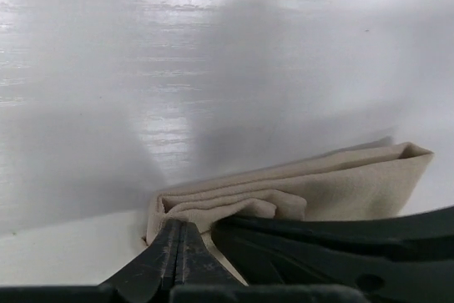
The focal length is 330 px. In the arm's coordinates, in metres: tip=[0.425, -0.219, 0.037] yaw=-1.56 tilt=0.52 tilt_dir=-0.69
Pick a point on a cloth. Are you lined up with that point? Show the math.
Cloth: pixel (367, 184)
Spot straight below the gripper: (174, 214)
Gap right in the picture ≈ 0.108 m
Gap up in the picture ≈ 0.002 m
Picture right, in the arm's axes = (cos(yaw), sin(yaw)) = (cos(-1.56), sin(-1.56)) = (0.011, -1.000)
Picture up, in the arm's axes = (-sin(yaw), cos(yaw)) = (1.000, 0.011)
Move = gap right · picture right + gap up · picture up = 0.108 · (0.011, -1.000) + 0.002 · (1.000, 0.011) = (0.003, -0.108) m
New position = tip + move = (0.425, -0.219) + (0.003, -0.108) = (0.428, -0.327) m
Distance to move = √(0.003² + (-0.108)²) = 0.108 m
Lined up (within 0.02 m)? 0.108 ≥ 0.02, so no
